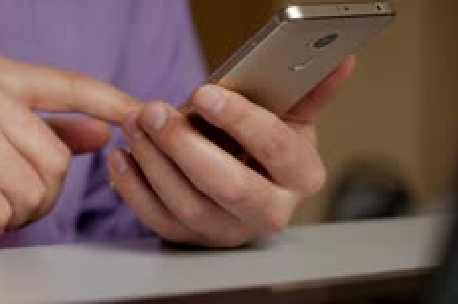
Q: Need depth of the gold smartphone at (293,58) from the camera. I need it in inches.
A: 35.2 in.
